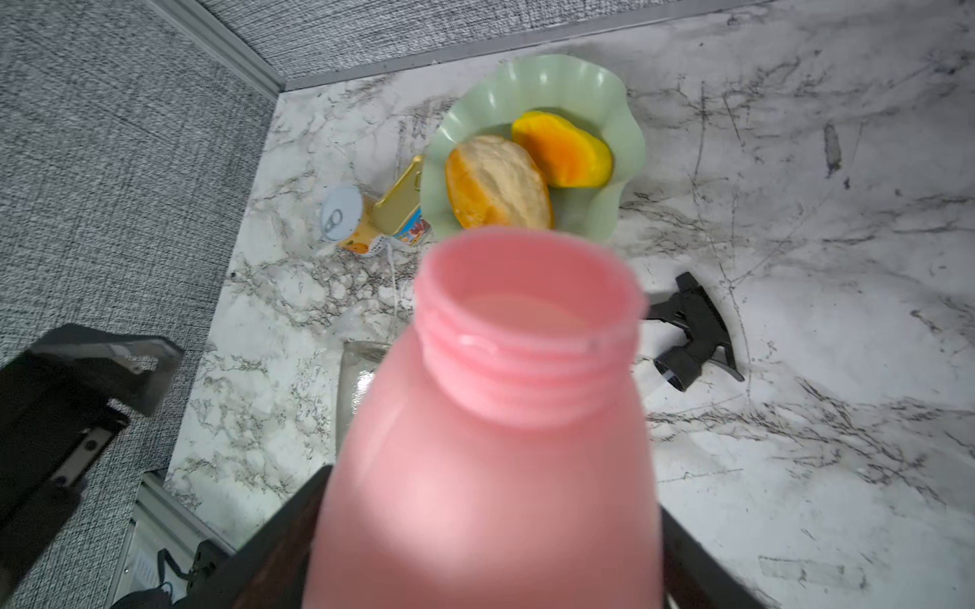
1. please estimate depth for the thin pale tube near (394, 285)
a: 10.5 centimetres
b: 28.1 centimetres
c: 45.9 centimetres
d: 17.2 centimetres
c
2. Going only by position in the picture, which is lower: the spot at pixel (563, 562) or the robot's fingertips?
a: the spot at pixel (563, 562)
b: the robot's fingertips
a
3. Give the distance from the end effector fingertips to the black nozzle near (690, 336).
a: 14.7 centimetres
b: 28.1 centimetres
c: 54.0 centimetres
b
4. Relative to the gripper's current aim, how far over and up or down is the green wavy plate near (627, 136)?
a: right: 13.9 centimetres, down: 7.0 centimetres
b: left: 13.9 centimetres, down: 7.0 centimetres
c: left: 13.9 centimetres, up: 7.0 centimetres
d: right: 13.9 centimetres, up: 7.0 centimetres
d
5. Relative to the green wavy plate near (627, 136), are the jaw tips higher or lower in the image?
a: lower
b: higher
a
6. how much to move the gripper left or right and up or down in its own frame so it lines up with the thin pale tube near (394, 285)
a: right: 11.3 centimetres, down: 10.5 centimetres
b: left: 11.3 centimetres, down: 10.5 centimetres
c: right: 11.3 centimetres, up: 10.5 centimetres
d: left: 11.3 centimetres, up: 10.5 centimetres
b
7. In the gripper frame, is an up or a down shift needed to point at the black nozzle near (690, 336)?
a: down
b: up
a
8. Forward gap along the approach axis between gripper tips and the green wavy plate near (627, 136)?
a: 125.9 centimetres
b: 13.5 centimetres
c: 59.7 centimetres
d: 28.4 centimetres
d
